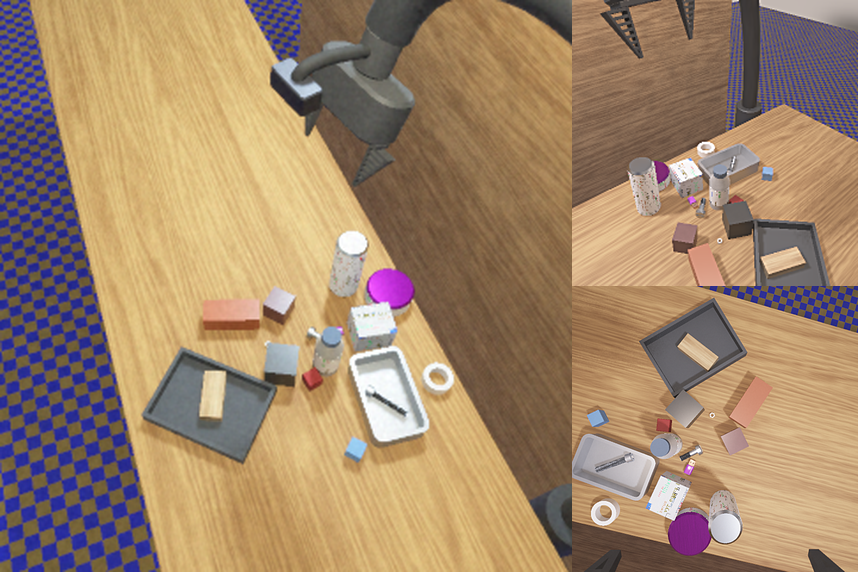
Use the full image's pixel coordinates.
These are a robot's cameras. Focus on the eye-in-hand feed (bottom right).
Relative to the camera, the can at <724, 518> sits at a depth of 14 inches.
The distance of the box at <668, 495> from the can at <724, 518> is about 5 inches.
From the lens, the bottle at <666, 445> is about 15 inches away.
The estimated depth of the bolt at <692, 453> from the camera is 19 inches.
